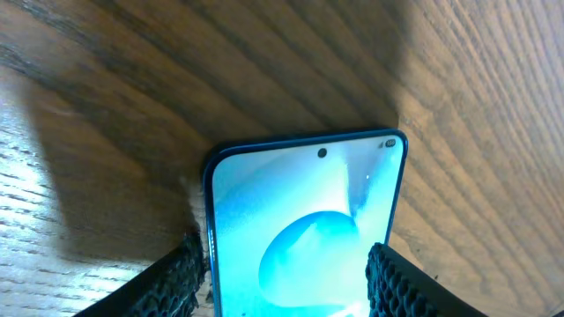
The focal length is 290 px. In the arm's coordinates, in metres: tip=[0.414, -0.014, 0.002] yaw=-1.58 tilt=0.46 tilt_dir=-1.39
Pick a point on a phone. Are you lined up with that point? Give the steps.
Phone: at (300, 193)
Going straight down, the gripper lands at: (271, 245)
Offset right in the picture ≈ 0.011 m
Offset up in the picture ≈ 0.019 m
Picture right, in the arm's axes = (cos(yaw), sin(yaw)) = (cos(-1.58), sin(-1.58)) = (-0.009, -1.000)
Picture up, in the arm's axes = (-sin(yaw), cos(yaw)) = (1.000, -0.009)
Move = offset right × picture right + offset up × picture up = 0.011 × (-0.009, -1.000) + 0.019 × (1.000, -0.009) = (0.019, -0.011) m
Target = tip + move = (0.414, -0.014) + (0.019, -0.011) = (0.433, -0.025) m
Distance to move = √(0.019² + (-0.011)²) = 0.022 m
Lined up (within 0.02 m)? 0.022 ≥ 0.02, so no
